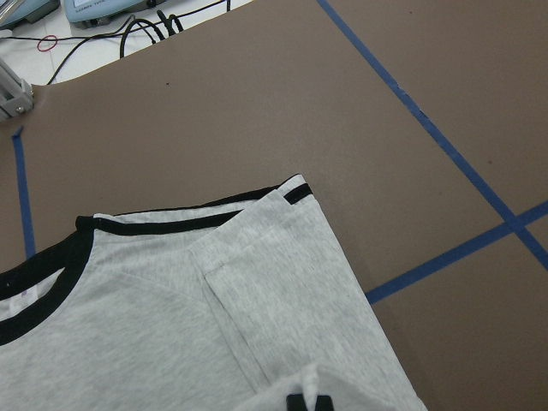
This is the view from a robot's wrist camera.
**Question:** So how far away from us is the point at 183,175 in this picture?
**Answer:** 40.0 centimetres

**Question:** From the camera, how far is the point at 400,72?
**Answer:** 41.9 centimetres

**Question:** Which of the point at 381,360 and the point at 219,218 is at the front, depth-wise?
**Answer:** the point at 381,360

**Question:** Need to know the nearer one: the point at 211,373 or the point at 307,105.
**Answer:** the point at 211,373

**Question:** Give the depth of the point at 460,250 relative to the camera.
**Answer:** 31.9 centimetres

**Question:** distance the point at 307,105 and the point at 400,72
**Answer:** 10.4 centimetres

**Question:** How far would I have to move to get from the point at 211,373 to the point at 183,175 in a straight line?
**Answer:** 19.1 centimetres

